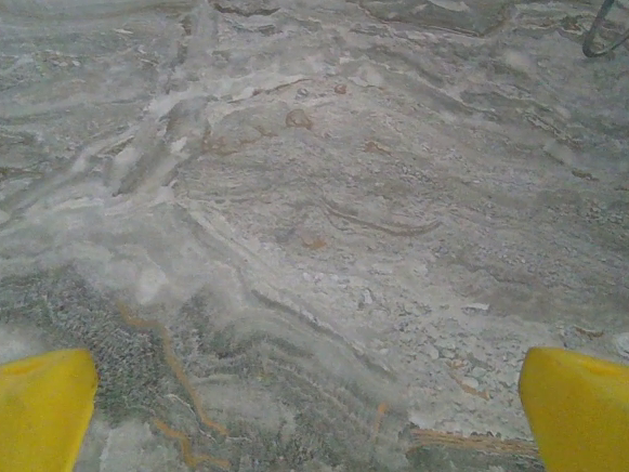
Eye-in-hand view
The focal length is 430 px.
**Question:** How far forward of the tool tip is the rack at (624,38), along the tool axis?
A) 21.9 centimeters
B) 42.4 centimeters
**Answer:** A)

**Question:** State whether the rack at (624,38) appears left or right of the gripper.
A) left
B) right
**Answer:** B)

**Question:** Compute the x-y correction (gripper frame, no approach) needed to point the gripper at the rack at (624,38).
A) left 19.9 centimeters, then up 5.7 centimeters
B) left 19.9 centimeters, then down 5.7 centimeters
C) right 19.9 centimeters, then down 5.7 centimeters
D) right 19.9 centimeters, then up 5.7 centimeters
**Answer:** D)

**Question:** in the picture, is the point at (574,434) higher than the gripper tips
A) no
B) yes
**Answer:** A)

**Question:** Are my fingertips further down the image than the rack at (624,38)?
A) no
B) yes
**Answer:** B)

